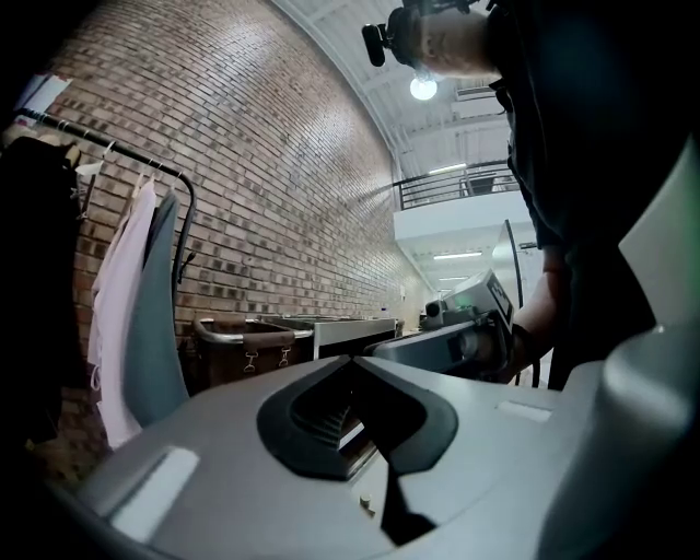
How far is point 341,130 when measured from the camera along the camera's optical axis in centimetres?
176.3

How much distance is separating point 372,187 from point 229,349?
8.936 feet

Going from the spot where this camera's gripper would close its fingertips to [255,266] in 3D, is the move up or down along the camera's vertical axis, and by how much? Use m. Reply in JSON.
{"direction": "up", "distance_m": 0.116}

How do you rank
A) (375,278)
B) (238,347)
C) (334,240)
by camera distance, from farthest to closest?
1. (375,278)
2. (334,240)
3. (238,347)

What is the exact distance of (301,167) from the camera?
1.143m

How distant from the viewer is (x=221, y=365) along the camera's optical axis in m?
0.318

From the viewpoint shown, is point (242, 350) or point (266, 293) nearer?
point (242, 350)

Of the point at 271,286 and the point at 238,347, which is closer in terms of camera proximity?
the point at 238,347

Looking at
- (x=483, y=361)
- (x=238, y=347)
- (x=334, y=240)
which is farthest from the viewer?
(x=334, y=240)

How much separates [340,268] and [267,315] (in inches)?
32.34

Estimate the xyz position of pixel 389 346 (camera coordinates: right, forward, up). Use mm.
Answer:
(32, 123, -54)

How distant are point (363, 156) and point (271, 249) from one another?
7.565ft

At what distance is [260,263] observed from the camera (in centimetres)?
84.9

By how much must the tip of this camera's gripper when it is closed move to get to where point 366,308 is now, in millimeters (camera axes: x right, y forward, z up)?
(195, 1800, -314)

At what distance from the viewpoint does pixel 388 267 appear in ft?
8.912

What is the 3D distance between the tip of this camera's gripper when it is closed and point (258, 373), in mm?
419

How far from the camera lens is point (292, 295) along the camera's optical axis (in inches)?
40.25

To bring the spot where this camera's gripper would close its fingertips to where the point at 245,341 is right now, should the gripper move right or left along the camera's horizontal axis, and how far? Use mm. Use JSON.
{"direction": "left", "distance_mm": 258}

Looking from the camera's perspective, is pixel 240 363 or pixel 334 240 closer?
pixel 240 363

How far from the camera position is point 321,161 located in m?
1.359

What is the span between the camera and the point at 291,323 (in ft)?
1.985

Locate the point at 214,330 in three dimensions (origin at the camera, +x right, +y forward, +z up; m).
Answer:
(-0.587, 0.585, -0.232)

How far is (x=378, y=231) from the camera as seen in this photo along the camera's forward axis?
2.445 meters

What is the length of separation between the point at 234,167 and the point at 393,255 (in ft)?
8.910

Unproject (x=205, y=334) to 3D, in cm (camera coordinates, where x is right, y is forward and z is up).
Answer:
(-35.2, 31.5, -13.8)

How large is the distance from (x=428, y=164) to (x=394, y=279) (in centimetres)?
396.1

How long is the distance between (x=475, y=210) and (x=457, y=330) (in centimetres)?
334.4
